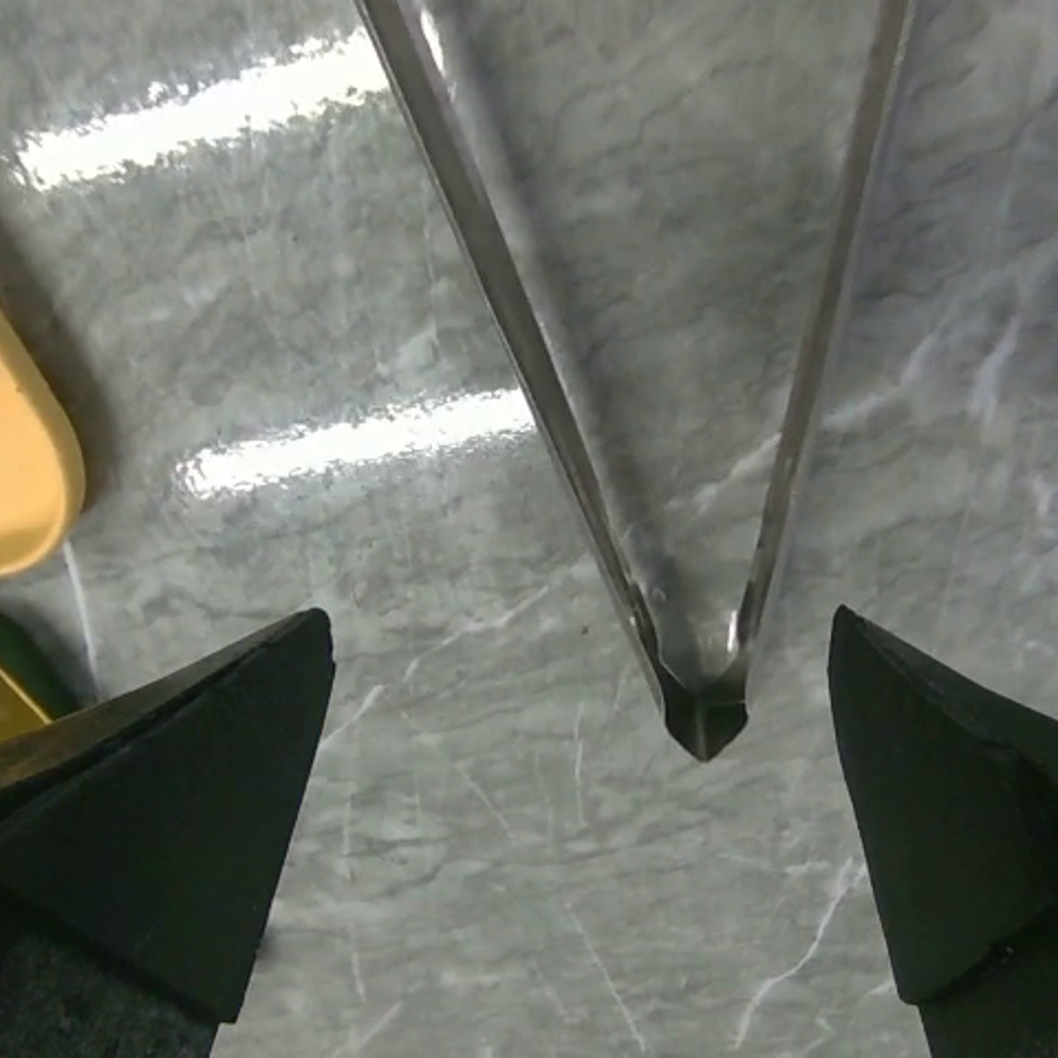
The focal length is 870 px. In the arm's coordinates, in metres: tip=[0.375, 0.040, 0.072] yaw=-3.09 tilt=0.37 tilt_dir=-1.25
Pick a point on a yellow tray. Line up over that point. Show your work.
Yellow tray: at (12, 441)
Going straight down, the gripper lands at: (611, 478)
Offset right in the image ≈ -0.144 m
Offset up in the image ≈ 0.006 m
Image right, in the arm's axes = (cos(yaw), sin(yaw)) = (cos(-3.09), sin(-3.09)) = (-0.999, -0.052)
Image up, in the arm's axes = (-sin(yaw), cos(yaw)) = (0.052, -0.999)
Move = offset right × image right + offset up × image up = -0.144 × (-0.999, -0.052) + 0.006 × (0.052, -0.999) = (0.144, 0.001) m
New position = tip + move = (0.375, 0.040) + (0.144, 0.001) = (0.519, 0.041) m
Length of the move = √(0.144² + 0.001²) = 0.144 m
Lined up to begin with (within 0.02 m)? 0.144 ≥ 0.02, so no
